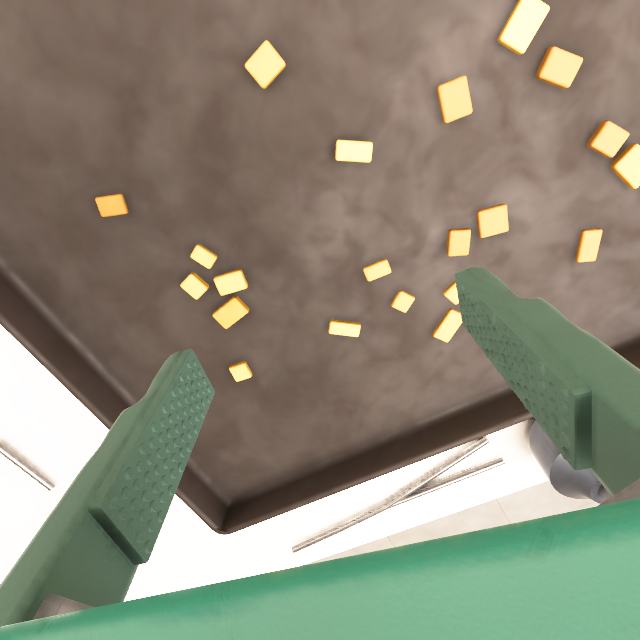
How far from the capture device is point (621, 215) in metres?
0.255

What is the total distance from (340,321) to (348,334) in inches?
0.47

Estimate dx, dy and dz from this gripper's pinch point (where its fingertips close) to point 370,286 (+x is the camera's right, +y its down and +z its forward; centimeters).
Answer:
(3.5, -3.1, 13.4)

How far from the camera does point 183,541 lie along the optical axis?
0.418 meters

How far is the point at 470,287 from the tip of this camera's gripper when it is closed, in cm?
5.4

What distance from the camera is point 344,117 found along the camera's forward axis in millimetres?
233

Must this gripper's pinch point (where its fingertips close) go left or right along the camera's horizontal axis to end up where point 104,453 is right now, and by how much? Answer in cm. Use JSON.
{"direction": "left", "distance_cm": 5.9}

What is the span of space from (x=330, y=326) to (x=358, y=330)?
0.021 metres

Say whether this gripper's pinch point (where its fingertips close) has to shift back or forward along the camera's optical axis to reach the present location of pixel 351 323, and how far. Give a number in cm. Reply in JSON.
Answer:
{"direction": "forward", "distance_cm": 14.2}

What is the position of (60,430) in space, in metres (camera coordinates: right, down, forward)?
(-0.239, 0.102, 0.352)

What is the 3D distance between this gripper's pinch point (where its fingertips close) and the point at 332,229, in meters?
0.135

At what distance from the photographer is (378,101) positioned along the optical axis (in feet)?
0.752

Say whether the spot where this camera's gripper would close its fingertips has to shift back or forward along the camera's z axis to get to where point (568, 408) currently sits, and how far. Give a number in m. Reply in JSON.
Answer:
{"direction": "back", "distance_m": 0.070}

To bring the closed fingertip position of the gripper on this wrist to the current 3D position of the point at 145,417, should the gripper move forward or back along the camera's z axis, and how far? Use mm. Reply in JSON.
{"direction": "back", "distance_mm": 34}

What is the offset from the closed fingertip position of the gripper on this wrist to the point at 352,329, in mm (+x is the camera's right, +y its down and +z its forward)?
(22, 1, 143)

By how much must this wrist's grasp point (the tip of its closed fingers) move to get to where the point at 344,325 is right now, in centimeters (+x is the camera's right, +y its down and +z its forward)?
(1.6, -0.2, 14.2)

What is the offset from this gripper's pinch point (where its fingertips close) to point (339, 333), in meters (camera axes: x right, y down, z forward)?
(0.013, 0.004, 0.145)

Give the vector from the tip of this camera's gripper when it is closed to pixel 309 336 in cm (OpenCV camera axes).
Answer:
(-1.0, 0.7, 15.3)

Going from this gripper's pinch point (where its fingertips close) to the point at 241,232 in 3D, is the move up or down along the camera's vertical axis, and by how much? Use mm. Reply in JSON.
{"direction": "up", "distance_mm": 67}
